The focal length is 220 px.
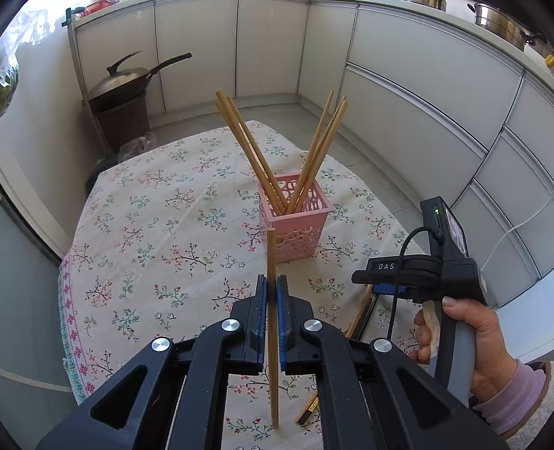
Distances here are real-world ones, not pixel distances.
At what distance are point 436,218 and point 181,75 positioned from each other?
47.45 inches

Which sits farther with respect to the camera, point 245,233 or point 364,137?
point 364,137

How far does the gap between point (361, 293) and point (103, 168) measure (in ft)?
3.167

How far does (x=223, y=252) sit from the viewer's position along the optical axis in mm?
322

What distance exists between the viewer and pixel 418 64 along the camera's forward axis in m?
0.509

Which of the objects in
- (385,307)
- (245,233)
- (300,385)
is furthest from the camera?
(245,233)

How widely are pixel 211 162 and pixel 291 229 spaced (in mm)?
270

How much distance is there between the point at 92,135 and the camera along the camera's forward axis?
717 mm

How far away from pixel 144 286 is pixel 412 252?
0.444 metres

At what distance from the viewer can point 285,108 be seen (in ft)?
4.147

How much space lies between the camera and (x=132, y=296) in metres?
0.258

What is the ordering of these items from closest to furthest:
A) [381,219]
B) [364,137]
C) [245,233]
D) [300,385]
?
[300,385] → [245,233] → [381,219] → [364,137]

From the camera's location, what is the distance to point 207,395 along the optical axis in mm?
42

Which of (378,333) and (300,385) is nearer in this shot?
(300,385)

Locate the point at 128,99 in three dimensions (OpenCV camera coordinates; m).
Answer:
(-0.577, -0.492, 0.625)

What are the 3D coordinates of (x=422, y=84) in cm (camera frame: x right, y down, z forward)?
(50.9, -49.1, 54.0)

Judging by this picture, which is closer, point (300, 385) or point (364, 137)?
point (300, 385)

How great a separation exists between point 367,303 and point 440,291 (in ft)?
0.475

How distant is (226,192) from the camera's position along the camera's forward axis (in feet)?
1.274

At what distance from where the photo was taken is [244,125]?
24.0 cm

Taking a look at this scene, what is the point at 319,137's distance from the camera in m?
0.264

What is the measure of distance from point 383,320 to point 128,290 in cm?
37.0

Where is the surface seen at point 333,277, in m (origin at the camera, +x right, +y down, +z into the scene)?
(0.082, 0.076, 0.310)
